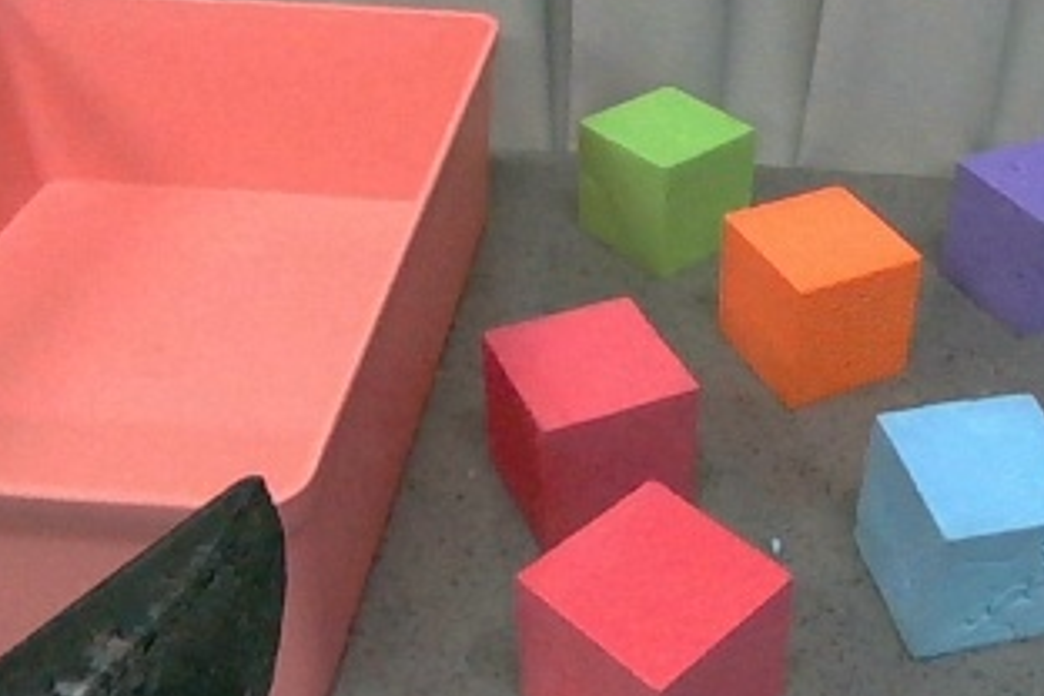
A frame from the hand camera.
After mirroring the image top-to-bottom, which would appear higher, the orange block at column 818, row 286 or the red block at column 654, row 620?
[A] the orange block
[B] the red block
[B] the red block
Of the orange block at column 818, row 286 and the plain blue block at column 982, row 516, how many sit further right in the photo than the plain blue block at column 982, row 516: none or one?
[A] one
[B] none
[B] none
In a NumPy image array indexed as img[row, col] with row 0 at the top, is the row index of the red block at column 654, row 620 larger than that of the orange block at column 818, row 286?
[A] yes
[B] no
[A] yes
